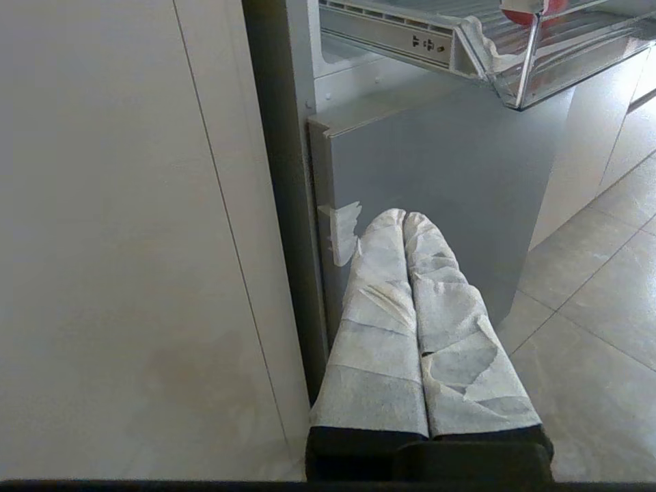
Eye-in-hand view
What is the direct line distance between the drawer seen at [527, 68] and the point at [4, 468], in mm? 701
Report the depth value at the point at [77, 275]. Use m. 0.474
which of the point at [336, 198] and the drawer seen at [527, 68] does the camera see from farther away point at [336, 198]
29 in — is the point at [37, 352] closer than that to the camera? yes
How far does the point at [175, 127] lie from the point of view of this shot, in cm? 46.8
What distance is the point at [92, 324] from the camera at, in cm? 51.3
